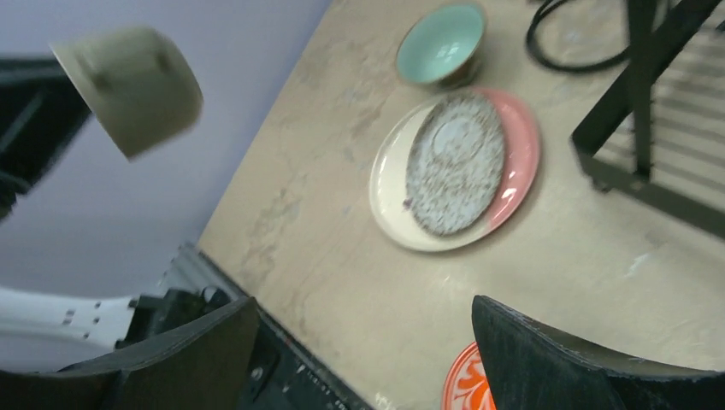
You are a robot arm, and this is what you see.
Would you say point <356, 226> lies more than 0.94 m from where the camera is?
No.
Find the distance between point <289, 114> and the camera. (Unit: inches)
~27.8 in.
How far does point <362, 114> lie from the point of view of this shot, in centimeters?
~57.8 cm.
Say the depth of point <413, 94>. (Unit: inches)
~20.7 in.
